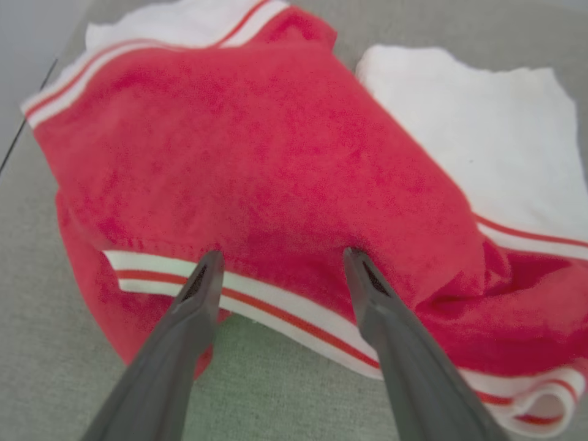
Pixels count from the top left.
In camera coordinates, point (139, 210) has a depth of fourteen centimetres.
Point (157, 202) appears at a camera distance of fourteen centimetres.
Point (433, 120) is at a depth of twenty-two centimetres.
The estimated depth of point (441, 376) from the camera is six centimetres.
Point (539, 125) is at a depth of twenty-two centimetres.
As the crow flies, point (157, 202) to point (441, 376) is thirteen centimetres.
